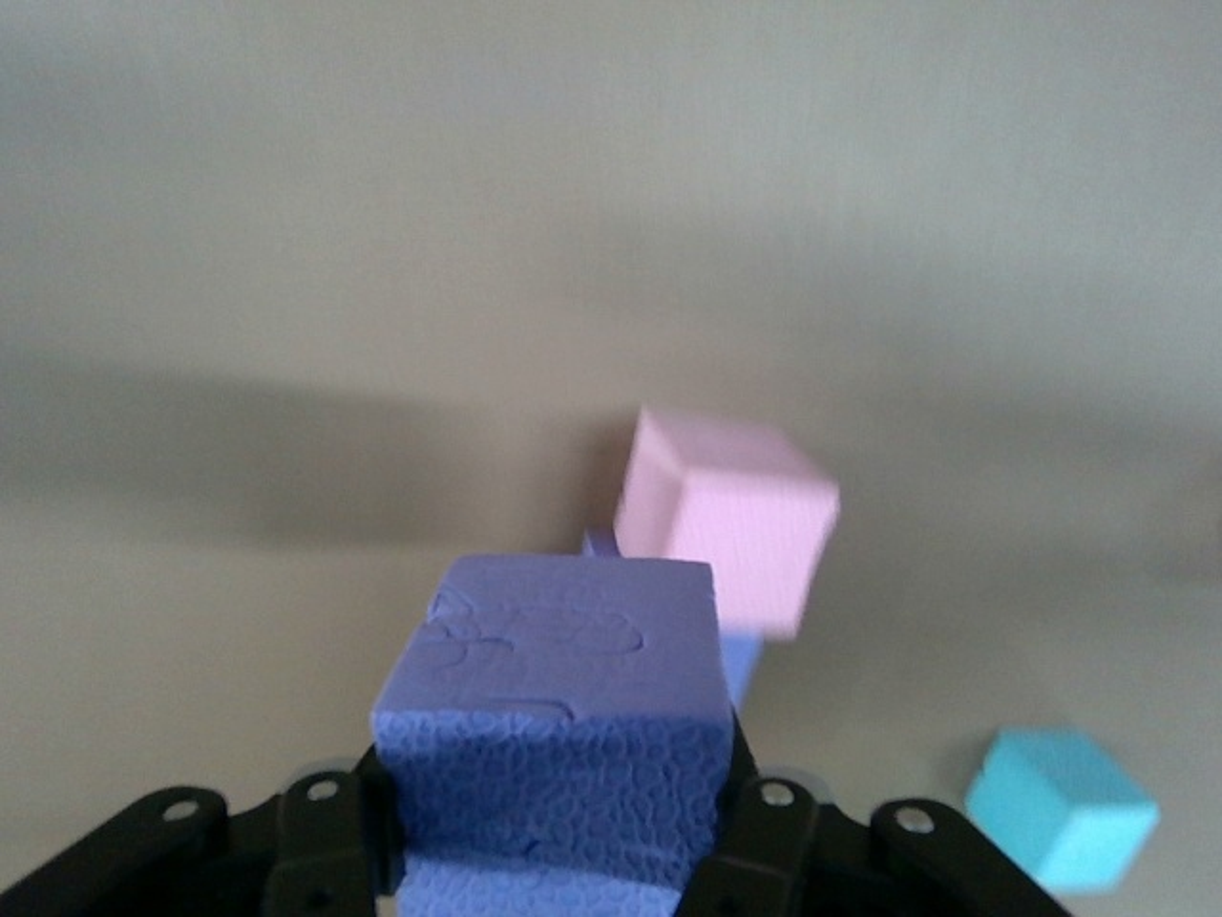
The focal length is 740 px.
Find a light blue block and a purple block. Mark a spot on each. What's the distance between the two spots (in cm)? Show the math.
Light blue block: pixel (1051, 797), depth ≈ 39.3 cm
Purple block: pixel (554, 721), depth ≈ 12.0 cm
Offset across the image ≈ 27.9 cm
Depth offset = 39.3 - 12.0 = 27.3 cm
Total distance = √(offset across the image² + depth offset²) = √(27.9² + 27.3²) = 39.0 cm
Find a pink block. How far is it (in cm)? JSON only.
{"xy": [722, 495], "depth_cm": 24.5}
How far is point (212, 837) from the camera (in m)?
0.11
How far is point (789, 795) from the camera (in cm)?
11.4
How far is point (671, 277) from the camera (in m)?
0.28
